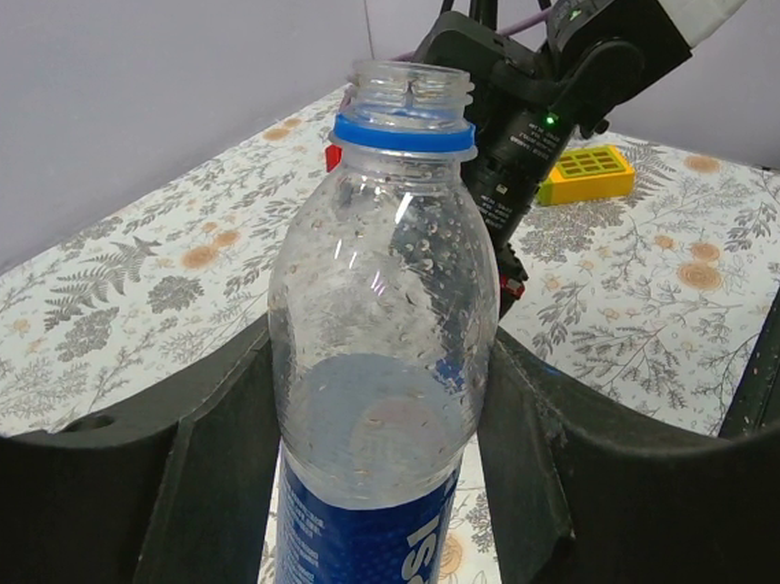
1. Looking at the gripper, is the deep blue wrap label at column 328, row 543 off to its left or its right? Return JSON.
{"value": "left"}
